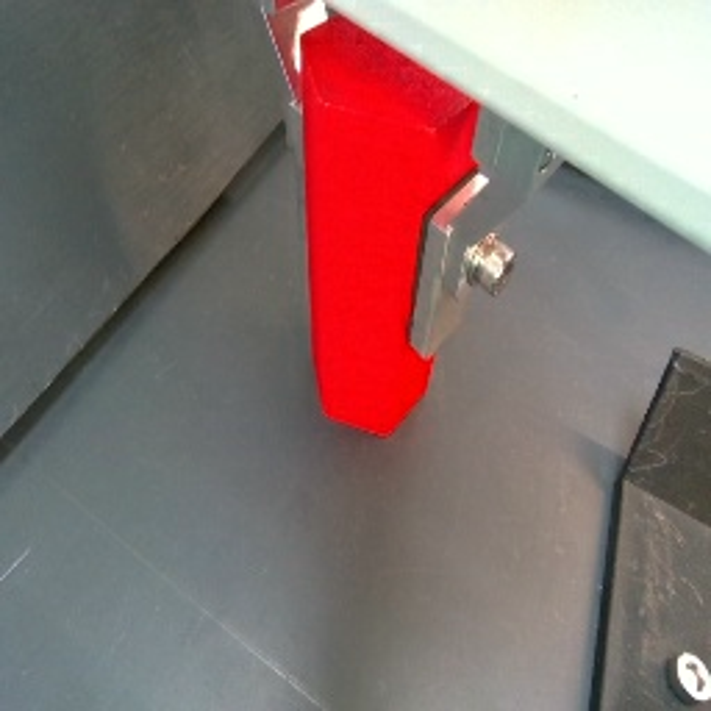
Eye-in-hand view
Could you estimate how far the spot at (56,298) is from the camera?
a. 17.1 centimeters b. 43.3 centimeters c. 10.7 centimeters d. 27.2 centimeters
a
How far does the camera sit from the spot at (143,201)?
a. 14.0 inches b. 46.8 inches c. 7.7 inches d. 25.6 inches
c
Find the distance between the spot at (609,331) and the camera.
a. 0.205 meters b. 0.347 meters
a
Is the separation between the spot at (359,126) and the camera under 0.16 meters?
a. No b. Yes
b
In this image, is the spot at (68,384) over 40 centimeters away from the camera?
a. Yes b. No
b
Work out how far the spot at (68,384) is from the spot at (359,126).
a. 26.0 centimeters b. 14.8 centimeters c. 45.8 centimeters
b
